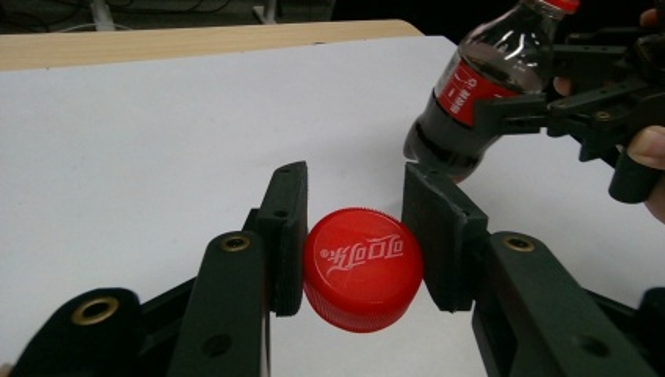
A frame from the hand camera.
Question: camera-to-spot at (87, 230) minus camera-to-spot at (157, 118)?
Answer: -80 millimetres

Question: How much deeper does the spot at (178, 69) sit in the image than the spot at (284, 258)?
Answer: 282 millimetres

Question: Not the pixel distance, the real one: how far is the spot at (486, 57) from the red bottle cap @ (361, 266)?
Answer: 186 millimetres

